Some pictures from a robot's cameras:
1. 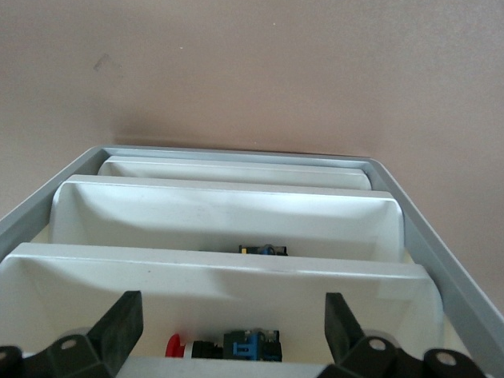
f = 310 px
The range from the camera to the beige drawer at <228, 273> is 180 mm.
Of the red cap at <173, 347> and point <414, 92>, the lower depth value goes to the red cap at <173, 347>.
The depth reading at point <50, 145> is 322 mm.
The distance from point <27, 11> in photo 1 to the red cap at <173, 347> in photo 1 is 295 mm.
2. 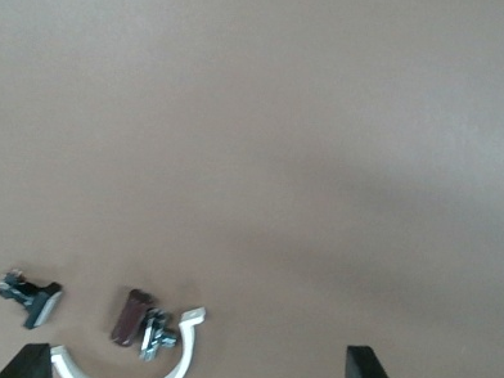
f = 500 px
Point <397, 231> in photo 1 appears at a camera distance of 221 mm.
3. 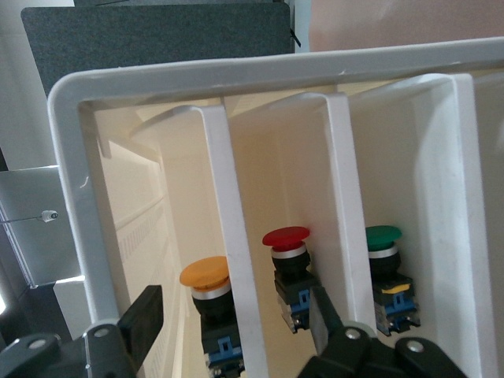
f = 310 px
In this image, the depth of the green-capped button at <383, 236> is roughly 234 mm.
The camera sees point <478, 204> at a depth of 170 mm.
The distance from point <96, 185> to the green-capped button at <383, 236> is 200 mm.
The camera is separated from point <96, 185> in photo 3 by 140 mm.
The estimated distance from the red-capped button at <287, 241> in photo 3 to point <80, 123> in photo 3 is 162 mm.
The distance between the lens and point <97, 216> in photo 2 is 551 mm.
